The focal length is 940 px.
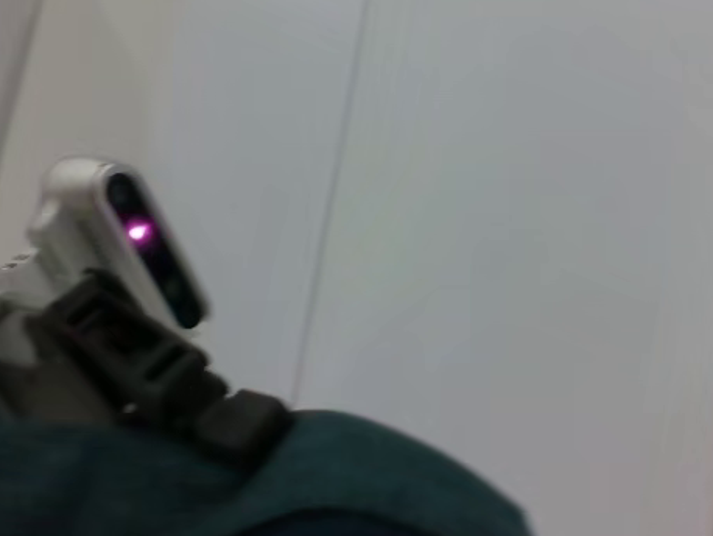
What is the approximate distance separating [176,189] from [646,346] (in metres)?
0.59

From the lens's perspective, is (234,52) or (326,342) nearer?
(326,342)

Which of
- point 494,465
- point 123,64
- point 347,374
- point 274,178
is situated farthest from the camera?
point 123,64

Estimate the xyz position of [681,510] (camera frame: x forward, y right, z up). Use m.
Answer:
(0.551, 0.187, -0.139)

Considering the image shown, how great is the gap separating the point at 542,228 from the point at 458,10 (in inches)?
8.72

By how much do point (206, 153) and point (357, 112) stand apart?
0.748 feet

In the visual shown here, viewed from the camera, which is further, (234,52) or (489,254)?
(234,52)

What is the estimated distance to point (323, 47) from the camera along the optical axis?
0.90 metres

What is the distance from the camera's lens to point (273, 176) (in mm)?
904

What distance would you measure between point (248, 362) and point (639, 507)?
0.40 m

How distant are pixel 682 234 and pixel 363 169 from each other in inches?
12.04

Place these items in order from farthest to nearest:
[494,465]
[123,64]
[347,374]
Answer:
[123,64] → [347,374] → [494,465]

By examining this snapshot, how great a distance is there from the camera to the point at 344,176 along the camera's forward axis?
2.720 ft

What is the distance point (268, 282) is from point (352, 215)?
4.49 inches

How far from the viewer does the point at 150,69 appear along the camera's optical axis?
1.14 metres

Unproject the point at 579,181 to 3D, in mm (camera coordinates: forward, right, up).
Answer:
(651, 154, 60)

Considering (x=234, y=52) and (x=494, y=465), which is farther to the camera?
(x=234, y=52)

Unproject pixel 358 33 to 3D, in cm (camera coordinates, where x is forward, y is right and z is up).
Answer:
(86.3, 0.2, 21.6)

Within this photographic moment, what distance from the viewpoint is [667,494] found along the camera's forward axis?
1.836ft

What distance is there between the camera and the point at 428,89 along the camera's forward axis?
779 millimetres

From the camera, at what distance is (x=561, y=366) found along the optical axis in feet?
2.06

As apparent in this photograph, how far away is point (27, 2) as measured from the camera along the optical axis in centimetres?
151.5

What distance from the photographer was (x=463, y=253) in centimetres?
71.1
